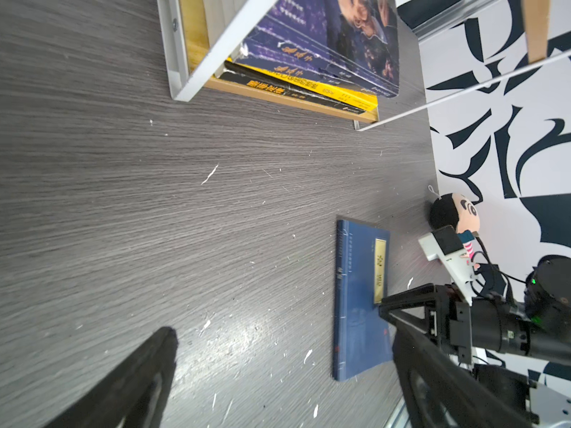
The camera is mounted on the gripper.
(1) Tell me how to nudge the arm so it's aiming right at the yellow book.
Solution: 9.1 centimeters right, 6.5 centimeters up
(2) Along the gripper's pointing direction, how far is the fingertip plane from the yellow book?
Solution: roughly 23.2 centimeters
